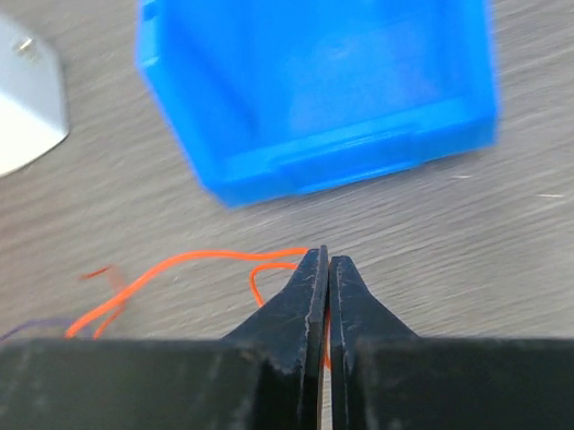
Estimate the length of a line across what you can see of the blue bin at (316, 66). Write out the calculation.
True size ≈ 15.6 cm
Edges: (145, 77), (494, 77)
Size in pixels = 494 − 145 = 349 px
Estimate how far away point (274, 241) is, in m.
0.284
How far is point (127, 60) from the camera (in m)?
0.377
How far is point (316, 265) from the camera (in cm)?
13.1
